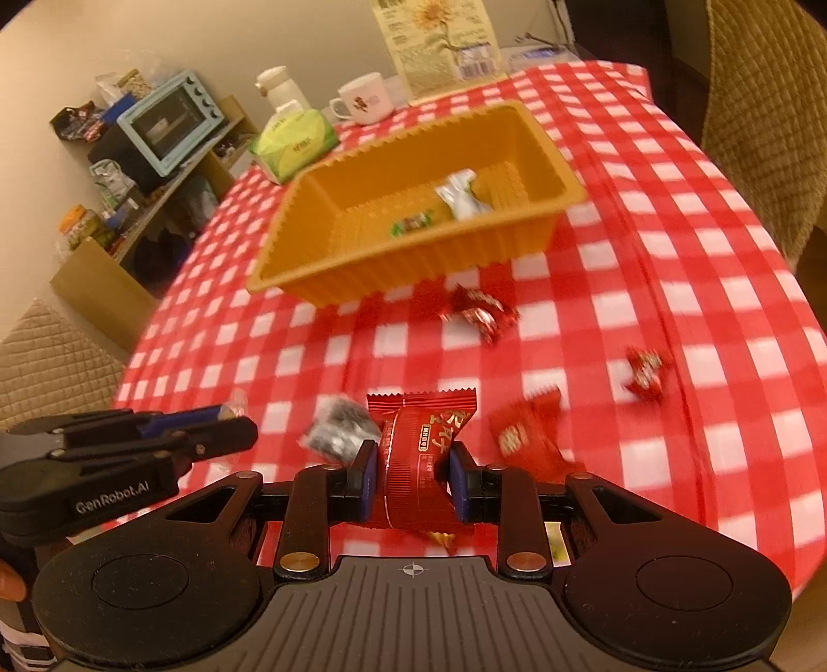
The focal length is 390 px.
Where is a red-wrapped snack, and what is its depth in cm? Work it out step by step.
Location: (475, 306)
Edge pixels: (448, 298), (507, 328)
Size in pixels = sqrt((507 - 448)^2 + (328 - 298)^2) = 66 px
Actual size: about 4.9 cm
Distance from the camera = focal length * actual size / size in pixels = 390 * 4.9 / 66 = 29.0 cm
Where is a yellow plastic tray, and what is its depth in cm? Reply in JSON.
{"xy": [518, 164], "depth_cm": 36.7}
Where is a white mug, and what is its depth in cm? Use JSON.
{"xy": [366, 98], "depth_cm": 56.9}
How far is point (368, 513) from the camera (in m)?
0.096
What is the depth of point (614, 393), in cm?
21.4
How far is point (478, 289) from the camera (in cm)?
30.0
